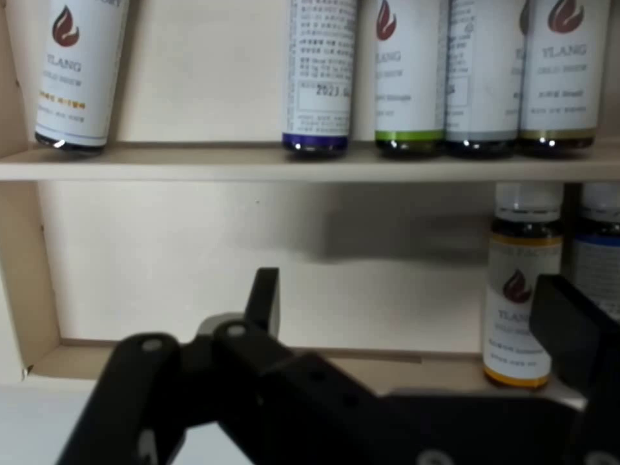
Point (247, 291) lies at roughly 7.9 in from the camera.
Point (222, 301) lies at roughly 8.0 in from the camera.
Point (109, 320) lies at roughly 8.3 in from the camera.
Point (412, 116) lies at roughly 6.1 in from the camera.
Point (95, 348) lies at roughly 8.4 in from the camera.
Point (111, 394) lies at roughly 3.6 in from the camera.
